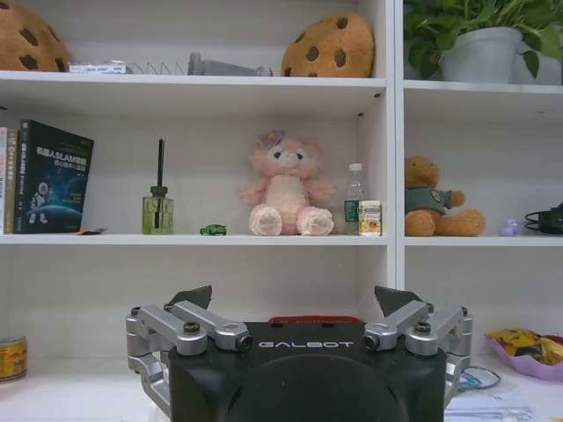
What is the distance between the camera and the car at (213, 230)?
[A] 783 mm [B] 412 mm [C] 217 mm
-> [A] 783 mm
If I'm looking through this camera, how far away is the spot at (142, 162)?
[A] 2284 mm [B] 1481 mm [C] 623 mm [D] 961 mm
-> [D] 961 mm
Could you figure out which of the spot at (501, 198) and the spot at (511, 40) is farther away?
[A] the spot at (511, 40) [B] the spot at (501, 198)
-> [B] the spot at (501, 198)
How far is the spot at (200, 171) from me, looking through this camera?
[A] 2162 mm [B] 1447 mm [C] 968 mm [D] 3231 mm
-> [C] 968 mm
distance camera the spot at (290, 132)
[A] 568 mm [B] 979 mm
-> [B] 979 mm
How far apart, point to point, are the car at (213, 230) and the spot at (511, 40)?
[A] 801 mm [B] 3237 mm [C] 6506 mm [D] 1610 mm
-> [A] 801 mm
